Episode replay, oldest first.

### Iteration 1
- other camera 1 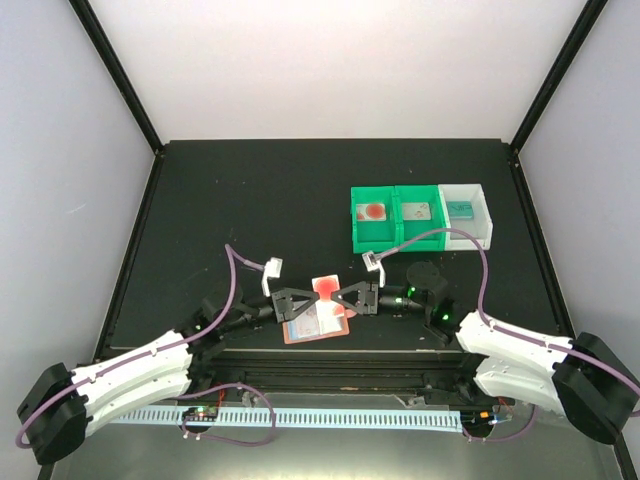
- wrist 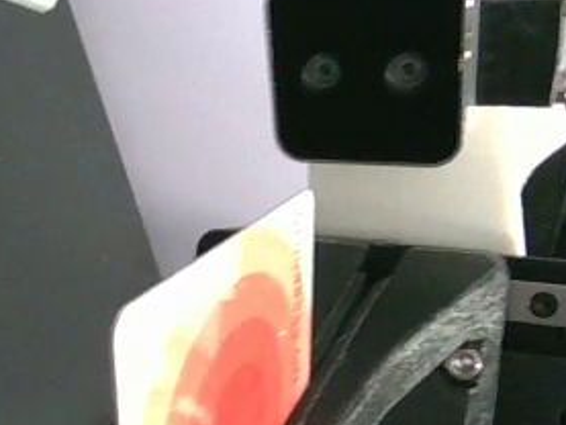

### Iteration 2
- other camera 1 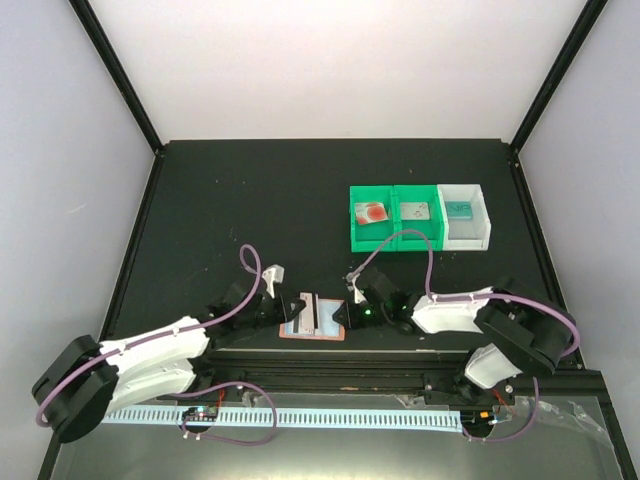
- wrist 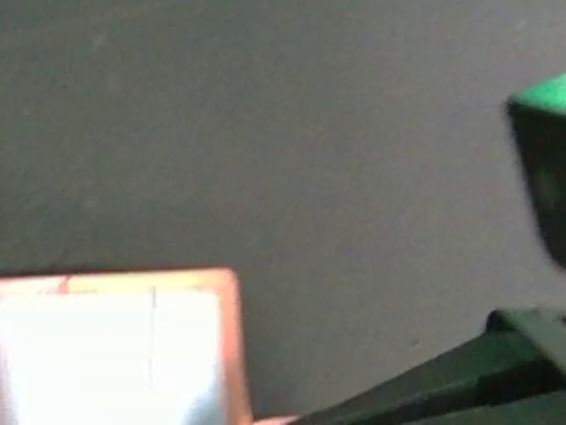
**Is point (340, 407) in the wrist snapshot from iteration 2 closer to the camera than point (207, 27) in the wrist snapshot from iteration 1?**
yes

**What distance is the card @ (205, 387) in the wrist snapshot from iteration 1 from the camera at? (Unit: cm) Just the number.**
9.6

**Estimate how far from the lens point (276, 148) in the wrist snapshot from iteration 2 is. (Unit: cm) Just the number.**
23.4

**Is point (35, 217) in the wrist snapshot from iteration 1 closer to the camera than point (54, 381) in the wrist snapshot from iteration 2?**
no

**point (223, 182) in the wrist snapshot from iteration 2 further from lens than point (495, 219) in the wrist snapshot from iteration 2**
no

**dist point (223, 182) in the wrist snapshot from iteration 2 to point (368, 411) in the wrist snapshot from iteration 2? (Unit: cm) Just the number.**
7.0

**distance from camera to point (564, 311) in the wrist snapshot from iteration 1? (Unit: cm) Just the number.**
18.6

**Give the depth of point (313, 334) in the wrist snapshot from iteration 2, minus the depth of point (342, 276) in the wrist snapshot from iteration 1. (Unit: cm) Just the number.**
6.6

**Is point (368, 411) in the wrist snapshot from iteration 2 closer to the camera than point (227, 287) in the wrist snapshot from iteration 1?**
no

